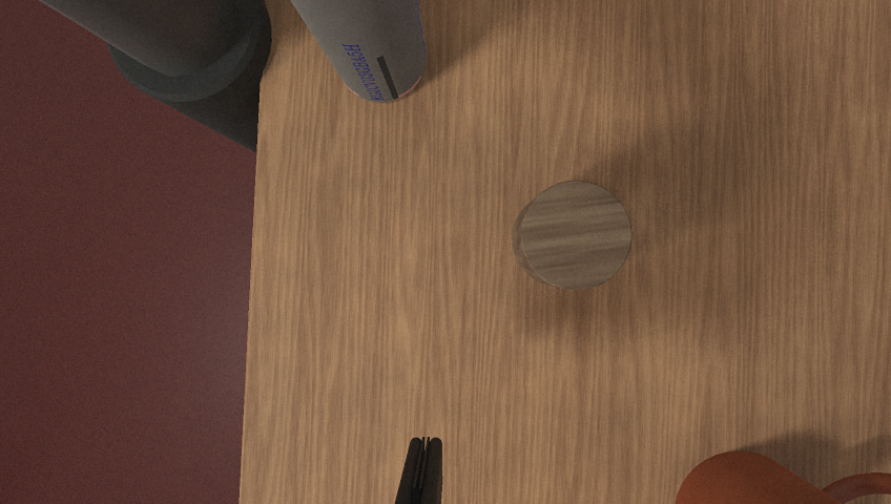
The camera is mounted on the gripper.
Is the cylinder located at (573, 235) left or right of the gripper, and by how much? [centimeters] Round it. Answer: Something like 6 cm right.
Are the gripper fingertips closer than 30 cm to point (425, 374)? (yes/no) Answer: Yes.
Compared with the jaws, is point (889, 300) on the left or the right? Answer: Pretty sure it's right.
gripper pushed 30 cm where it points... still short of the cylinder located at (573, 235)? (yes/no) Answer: No.
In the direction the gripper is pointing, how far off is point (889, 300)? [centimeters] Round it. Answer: 15 cm more.
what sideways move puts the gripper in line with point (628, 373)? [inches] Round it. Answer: That's 4 in right.
